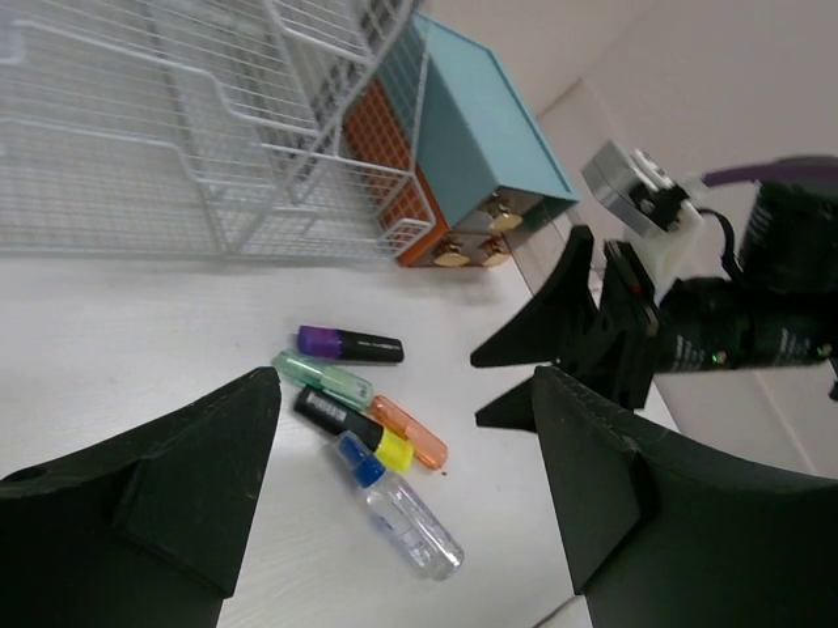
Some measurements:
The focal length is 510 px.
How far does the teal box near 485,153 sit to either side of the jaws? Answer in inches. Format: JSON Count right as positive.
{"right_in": 2.6}

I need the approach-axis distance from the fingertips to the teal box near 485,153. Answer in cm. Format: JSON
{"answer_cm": 33.8}

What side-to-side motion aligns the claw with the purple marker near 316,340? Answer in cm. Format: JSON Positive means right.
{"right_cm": -8.0}

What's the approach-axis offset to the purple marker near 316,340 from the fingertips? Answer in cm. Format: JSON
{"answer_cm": 16.9}

